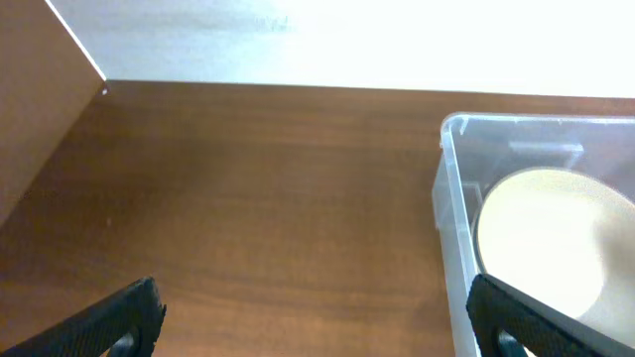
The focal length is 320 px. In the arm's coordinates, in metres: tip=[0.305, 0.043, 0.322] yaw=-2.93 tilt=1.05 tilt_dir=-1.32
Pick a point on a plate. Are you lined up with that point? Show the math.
Plate: pixel (551, 238)
Spot straight below the gripper: below the image
Offset right in the image ≈ 0.284 m
Offset up in the image ≈ 0.145 m
Image right, in the arm's axes = (cos(yaw), sin(yaw)) = (cos(-2.93), sin(-2.93)) = (-0.978, -0.210)
Image up, in the arm's axes = (-sin(yaw), cos(yaw)) = (0.210, -0.978)
Move = offset right · image right + offset up · image up = 0.284 · (-0.978, -0.210) + 0.145 · (0.210, -0.978) = (-0.247, -0.201) m
Target = tip + move = (0.305, 0.043) + (-0.247, -0.201) = (0.058, -0.158) m
Length of the move = √((-0.247)² + (-0.201)²) = 0.318 m
Lined up (within 0.02 m)? 0.318 ≥ 0.02, so no
